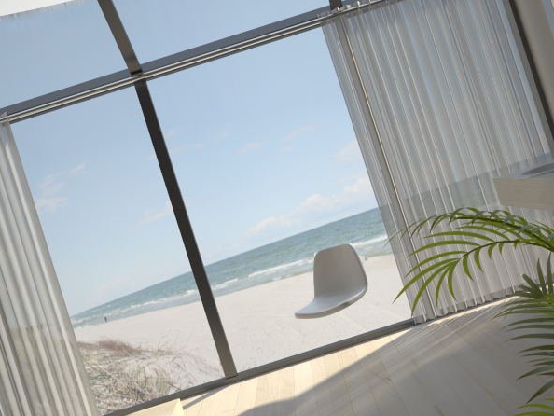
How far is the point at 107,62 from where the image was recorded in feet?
50.5

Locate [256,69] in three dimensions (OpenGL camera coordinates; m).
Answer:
(-0.40, 2.63, -15.58)

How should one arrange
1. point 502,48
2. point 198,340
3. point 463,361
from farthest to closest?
point 198,340, point 502,48, point 463,361

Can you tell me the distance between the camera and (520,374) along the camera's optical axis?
375 centimetres

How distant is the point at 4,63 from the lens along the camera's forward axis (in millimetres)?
14840

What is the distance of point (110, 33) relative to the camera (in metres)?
15.4

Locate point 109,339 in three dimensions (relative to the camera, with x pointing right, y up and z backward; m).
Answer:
(-3.03, -2.36, -15.12)

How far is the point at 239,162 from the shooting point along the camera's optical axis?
15.6m

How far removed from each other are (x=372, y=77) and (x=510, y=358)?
2.05 meters

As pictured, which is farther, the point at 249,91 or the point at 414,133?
the point at 249,91

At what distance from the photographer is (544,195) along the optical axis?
166 inches

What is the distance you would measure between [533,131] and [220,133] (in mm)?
10784

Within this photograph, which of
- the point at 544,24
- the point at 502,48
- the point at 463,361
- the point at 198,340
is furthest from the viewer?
the point at 198,340

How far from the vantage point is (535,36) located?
512 cm

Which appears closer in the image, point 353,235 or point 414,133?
point 414,133

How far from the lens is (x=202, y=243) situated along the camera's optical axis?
1560 cm

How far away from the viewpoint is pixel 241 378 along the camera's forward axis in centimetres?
540

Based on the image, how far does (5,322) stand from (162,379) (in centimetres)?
1037

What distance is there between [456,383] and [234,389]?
5.71 feet

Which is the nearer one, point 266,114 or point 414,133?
point 414,133

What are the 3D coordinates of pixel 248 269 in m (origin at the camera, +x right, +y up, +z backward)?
(-0.54, -1.15, -15.68)

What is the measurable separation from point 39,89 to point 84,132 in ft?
3.69

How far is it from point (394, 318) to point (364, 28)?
11.1 m
